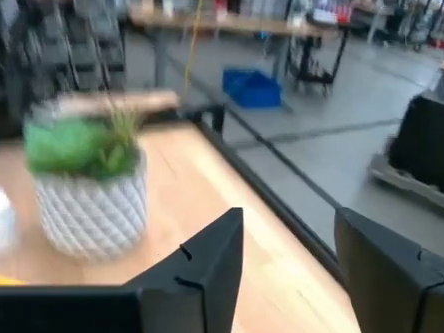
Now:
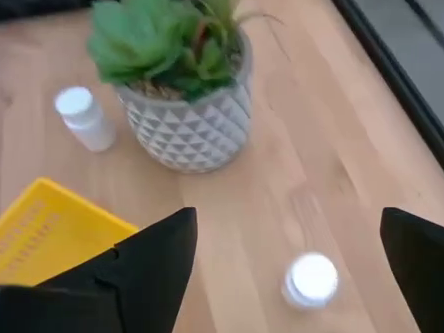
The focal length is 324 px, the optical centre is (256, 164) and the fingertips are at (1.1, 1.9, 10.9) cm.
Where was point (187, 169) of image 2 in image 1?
[94, 257]
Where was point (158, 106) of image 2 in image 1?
[74, 187]
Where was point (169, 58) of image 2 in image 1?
[86, 155]
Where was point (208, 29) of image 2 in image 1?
[115, 141]
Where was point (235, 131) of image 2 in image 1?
[136, 217]
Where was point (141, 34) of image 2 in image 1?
[65, 141]
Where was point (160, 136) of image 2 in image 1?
[73, 220]
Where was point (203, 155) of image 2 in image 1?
[110, 239]
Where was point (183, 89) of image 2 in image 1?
[95, 177]
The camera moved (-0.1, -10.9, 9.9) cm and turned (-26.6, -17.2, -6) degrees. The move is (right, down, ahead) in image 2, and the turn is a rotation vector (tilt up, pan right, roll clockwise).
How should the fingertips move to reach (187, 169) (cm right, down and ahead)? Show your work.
In image 1: (94, 257)
Lens distortion: small
Without the rotation = (94, 257) rotated by (26.6, 17.2, 6) degrees = (205, 90)
Parallax in y = 90 − 169 = -79 px
Pixels from centre = 90 − 164 = -74 px
Depth = (focal length × move down − pixels from centre × move ahead) ÷ parallax = (324 × (-10.9) − (-74) × 9.9) ÷ (-79) = (-3531.6 − (-732.6)) ÷ (-79) = -2799 ÷ (-79) = 35.4 cm
Right of the camera = (x − centre x) × depth ÷ focal length = (187 − 256) × 35.4 ÷ 324 = -7.5 cm
Down from the camera = (y − centre y) × depth ÷ focal length = (169 − 164) × 35.4 ÷ 324 = 0.5 cm
From the fingertips = (right, down, depth) − fingertips = (-7.5, 0.5, 35.4) − (1.1, 1.9, 10.9) = (-8.6, -1.4, 24.5) cm
Would closing now pinch that exact spot? no
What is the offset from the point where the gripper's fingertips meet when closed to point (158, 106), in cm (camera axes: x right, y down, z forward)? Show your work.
In image 1: (74, 187)
Lens distortion: small
Without the rotation = (74, 187) rotated by (26.6, 17.2, 6) degrees = (184, 21)
Parallax in y = 21 − 106 = -85 px
Pixels from centre = 21 − 164 = -143 px
Depth = (focal length × move down − pixels from centre × move ahead) ÷ parallax = (324 × (-10.9) − (-143) × 9.9) ÷ (-85) = (-3531.6 − (-1415.7)) ÷ (-85) = -2115.9 ÷ (-85) = 24.9 cm
Right of the camera = (x − centre x) × depth ÷ focal length = (158 − 256) × 24.9 ÷ 324 = -7.5 cm
Down from the camera = (y − centre y) × depth ÷ focal length = (106 − 164) × 24.9 ÷ 324 = -4.5 cm
From the fingertips = (right, down, depth) − fingertips = (-7.5, -4.5, 24.9) − (1.1, 1.9, 10.9) = (-8.6, -6.4, 14.0) cm
Would closing now pinch that exact spot? no
